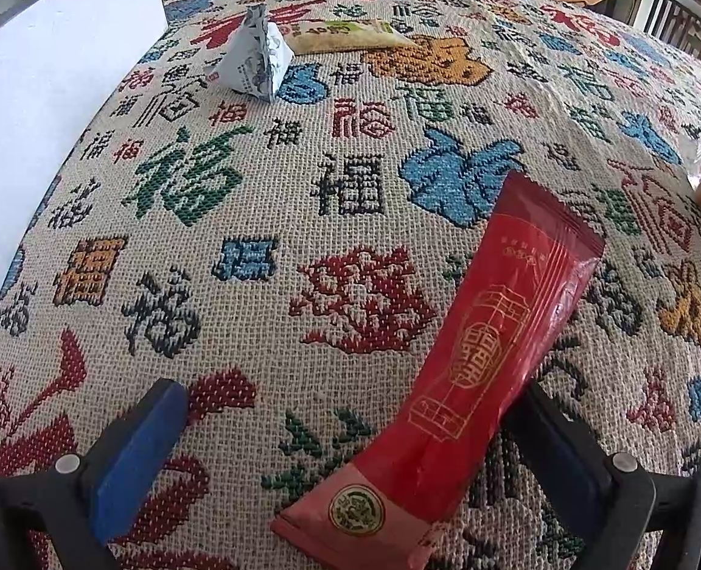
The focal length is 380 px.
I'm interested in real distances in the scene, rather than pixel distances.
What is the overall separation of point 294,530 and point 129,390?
7.3 centimetres

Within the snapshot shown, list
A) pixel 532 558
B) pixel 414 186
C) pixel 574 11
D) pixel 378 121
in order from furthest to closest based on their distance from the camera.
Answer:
pixel 574 11 → pixel 378 121 → pixel 414 186 → pixel 532 558

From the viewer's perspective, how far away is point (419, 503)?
7.5cm

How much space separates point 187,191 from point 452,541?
0.171 meters

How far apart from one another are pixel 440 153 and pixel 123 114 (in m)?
0.201

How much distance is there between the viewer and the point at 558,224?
89mm

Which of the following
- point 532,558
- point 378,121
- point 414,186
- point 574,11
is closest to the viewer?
point 532,558

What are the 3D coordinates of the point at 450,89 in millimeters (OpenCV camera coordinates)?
(62, -119, 201)

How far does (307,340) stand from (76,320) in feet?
0.316

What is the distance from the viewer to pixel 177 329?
121 millimetres

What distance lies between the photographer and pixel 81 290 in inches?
5.06

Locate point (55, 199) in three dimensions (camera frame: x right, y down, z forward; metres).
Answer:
(-0.164, -0.046, 0.157)

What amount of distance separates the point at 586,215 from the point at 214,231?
16.8 cm

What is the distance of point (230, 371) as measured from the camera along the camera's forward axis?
0.375 feet

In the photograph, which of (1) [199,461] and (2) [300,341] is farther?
(2) [300,341]

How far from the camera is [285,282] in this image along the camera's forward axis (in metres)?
0.132

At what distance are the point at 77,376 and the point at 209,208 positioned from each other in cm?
8.8

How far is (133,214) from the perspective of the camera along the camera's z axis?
149mm

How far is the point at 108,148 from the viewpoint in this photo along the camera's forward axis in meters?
0.177

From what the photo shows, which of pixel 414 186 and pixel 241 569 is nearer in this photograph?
pixel 241 569

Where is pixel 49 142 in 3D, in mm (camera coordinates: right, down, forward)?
(-175, -82, 154)

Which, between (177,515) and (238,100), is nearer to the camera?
(177,515)

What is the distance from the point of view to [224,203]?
0.151 m
